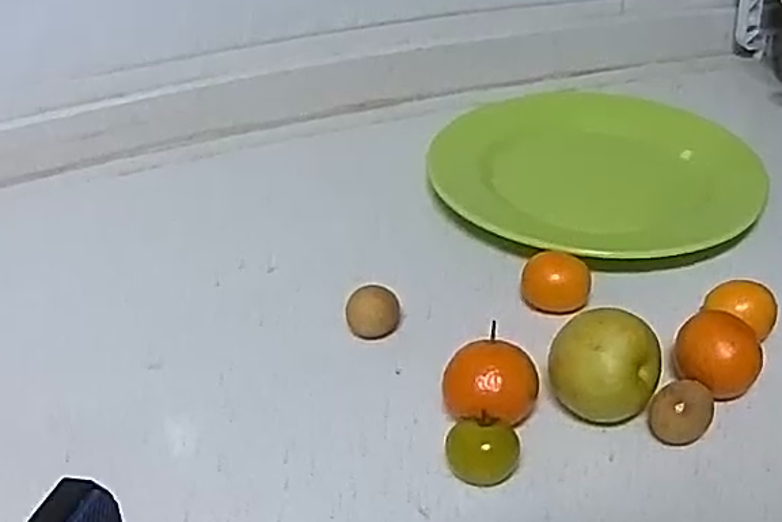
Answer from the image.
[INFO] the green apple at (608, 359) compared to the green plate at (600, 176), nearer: the green apple
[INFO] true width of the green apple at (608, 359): 0.05 meters
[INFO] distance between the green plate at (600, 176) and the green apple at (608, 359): 0.23 meters
